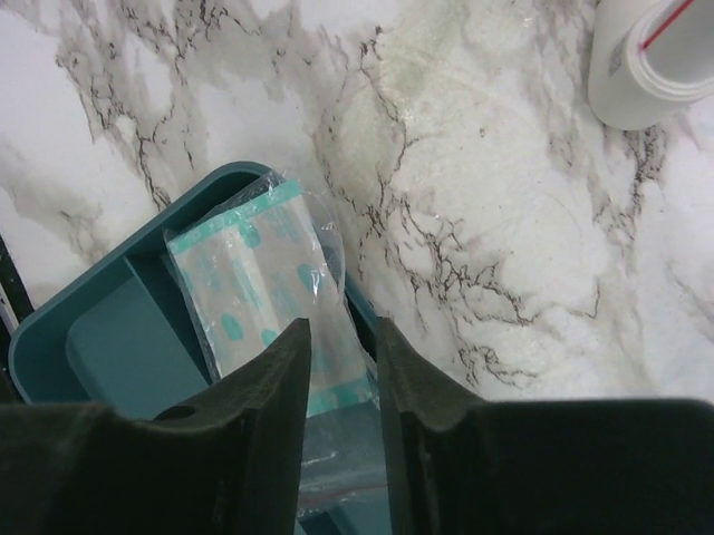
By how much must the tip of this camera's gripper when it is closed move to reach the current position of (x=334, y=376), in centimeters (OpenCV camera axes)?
(-0.4, 2.1, 1.8)

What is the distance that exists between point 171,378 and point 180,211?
8.6cm

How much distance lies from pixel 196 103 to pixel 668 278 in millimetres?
227

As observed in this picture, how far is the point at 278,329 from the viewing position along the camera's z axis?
6.86 inches

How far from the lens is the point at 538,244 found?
0.625 feet

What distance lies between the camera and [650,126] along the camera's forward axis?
18.2cm

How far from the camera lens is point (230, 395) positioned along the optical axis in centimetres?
8.4

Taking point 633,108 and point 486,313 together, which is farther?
point 486,313

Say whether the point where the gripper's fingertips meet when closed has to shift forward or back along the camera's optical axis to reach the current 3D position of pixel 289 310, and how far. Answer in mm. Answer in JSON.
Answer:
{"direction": "forward", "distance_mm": 24}

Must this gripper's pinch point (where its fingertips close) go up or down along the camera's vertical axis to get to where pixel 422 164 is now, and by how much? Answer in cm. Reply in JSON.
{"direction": "up", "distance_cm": 6.7}

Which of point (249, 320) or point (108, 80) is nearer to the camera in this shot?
point (249, 320)

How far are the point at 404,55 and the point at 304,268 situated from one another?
0.352 ft

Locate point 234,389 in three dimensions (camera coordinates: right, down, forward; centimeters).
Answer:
(-2.5, 2.4, 8.7)

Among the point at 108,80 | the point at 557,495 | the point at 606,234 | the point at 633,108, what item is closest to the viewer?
the point at 557,495

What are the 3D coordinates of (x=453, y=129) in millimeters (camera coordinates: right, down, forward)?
(41, -62, 194)

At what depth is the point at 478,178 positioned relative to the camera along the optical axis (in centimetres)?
19.3

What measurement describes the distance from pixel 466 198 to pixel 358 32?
0.090 m

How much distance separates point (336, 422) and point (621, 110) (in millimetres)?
158

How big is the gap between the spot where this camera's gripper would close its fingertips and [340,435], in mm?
48

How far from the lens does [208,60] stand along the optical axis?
8.22 inches

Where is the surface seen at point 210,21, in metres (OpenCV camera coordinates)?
(-0.072, -0.119, 0.208)

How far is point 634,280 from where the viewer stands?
7.29 inches

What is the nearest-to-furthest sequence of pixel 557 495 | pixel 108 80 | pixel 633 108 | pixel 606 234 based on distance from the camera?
pixel 557 495 < pixel 633 108 < pixel 606 234 < pixel 108 80

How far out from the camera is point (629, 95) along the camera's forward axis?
0.489 feet

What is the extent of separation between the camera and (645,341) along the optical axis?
0.609 ft

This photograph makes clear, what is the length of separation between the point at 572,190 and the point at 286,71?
140mm

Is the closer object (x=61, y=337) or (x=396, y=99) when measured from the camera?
(x=396, y=99)
